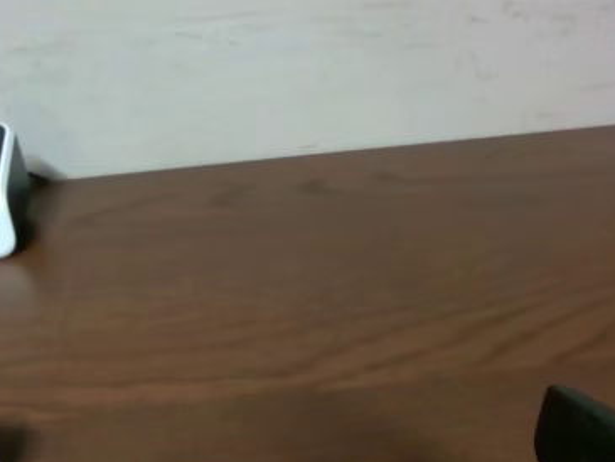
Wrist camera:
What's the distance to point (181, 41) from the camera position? About 20.9 in
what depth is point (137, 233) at About 19.1 in
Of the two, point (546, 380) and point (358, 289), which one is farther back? Point (358, 289)
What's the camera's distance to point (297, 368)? About 13.3 in
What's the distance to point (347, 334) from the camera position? About 14.3 in
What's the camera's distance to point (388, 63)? About 22.8 in
